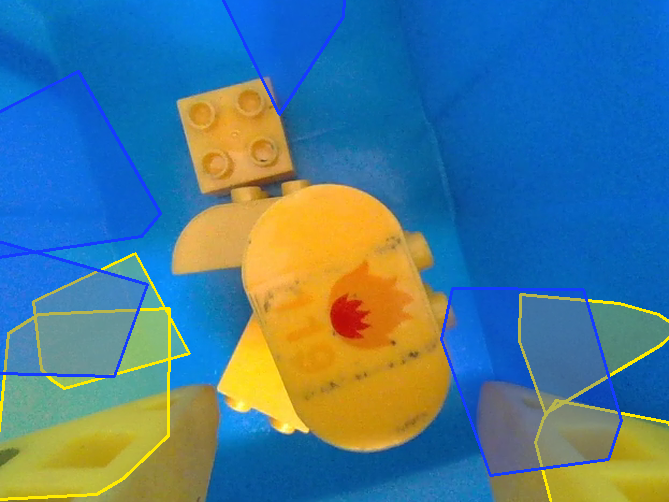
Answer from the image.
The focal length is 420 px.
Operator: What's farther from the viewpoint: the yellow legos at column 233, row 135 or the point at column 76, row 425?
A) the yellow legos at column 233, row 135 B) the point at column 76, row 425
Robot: A
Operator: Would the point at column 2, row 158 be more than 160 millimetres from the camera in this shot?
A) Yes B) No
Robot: B
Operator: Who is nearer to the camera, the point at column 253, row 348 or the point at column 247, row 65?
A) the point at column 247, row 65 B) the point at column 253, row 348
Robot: B
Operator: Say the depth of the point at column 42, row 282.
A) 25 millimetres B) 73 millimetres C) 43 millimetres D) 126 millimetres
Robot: D
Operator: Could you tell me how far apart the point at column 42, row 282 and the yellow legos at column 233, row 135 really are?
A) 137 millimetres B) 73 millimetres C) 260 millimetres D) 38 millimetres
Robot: B
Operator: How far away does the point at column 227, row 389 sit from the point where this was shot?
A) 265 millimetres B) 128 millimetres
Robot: B
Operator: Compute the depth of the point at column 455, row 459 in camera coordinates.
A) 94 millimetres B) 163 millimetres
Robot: B
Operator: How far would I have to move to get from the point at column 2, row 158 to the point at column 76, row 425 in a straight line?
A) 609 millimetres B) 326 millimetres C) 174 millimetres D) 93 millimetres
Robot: D
